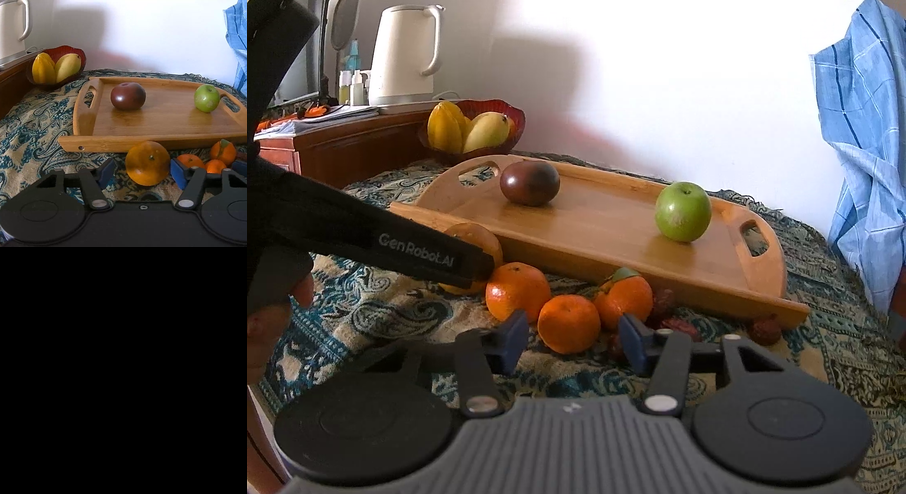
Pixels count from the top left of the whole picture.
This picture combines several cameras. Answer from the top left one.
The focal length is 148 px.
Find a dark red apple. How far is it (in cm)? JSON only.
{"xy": [128, 96], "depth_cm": 25.6}
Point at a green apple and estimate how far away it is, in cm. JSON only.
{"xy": [207, 98], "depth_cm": 27.8}
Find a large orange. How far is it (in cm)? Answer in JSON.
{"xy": [147, 163], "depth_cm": 15.2}
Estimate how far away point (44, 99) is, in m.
0.321
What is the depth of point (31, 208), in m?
0.045
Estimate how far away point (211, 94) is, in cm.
27.7
